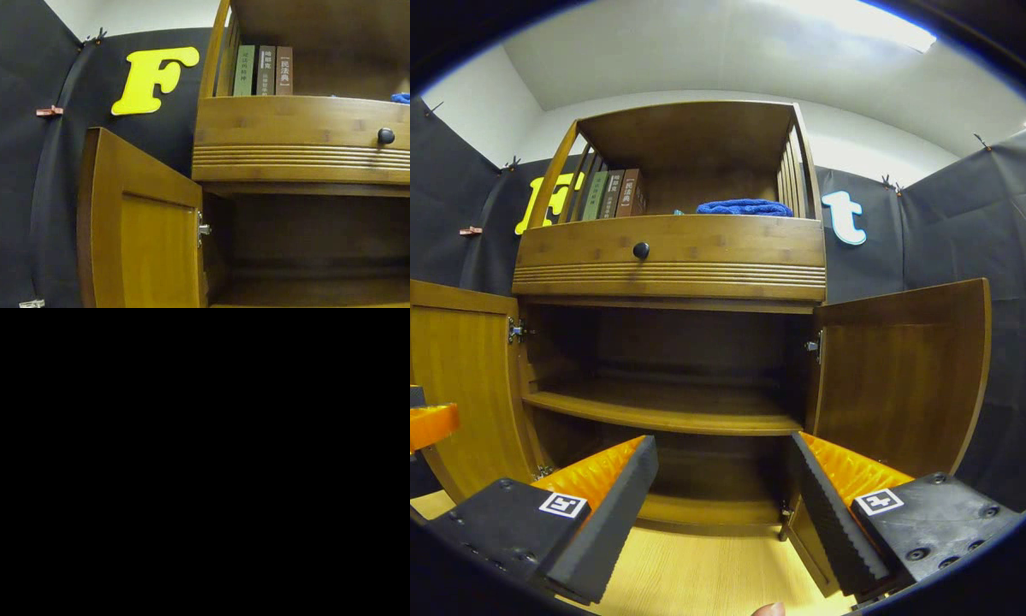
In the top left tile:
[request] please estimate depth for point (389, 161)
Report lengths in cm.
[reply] It's about 35.5 centimetres away.
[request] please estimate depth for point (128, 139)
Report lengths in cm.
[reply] It's about 95.2 centimetres away.
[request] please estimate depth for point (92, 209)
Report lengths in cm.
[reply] It's about 14.4 centimetres away.
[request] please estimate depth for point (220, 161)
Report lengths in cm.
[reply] It's about 42.0 centimetres away.
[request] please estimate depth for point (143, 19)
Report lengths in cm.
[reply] It's about 116.5 centimetres away.
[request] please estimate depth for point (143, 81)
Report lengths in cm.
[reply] It's about 101.9 centimetres away.
